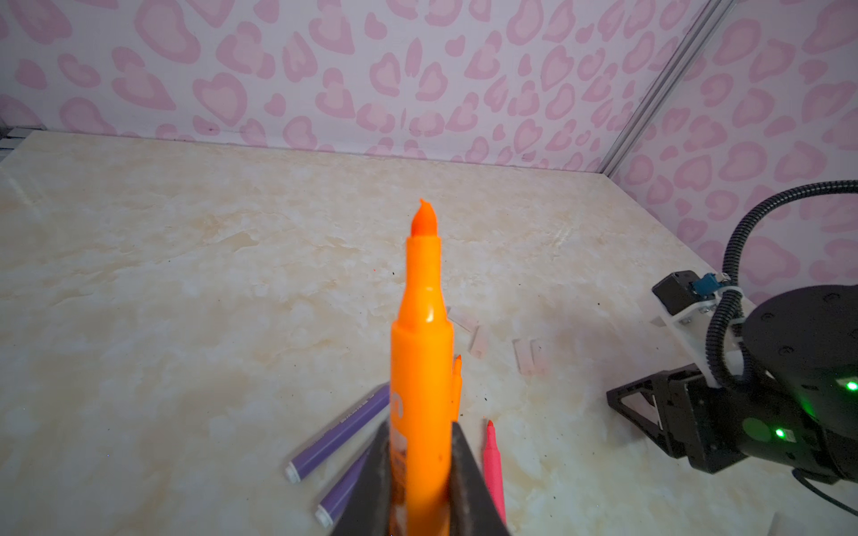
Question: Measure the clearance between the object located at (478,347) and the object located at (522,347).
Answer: 3.3 centimeters

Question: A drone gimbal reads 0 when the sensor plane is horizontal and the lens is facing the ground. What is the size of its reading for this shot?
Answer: 47°

